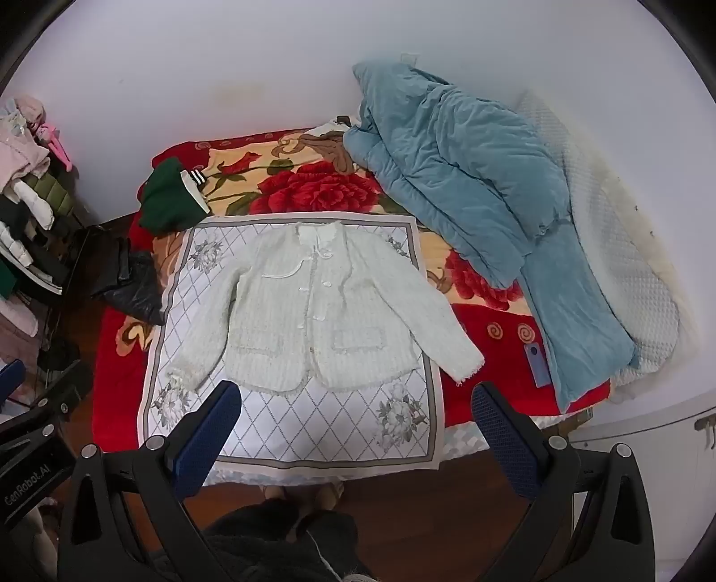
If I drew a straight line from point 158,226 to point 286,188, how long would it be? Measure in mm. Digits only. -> 495
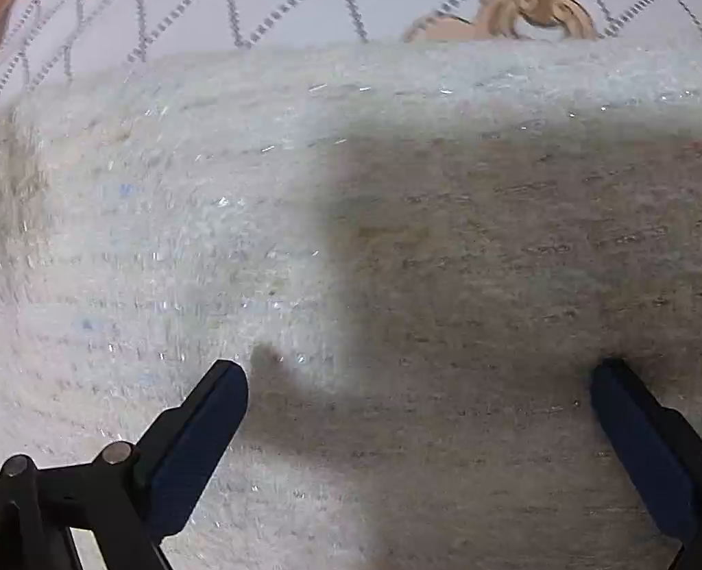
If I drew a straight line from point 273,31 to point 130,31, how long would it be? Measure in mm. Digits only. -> 87
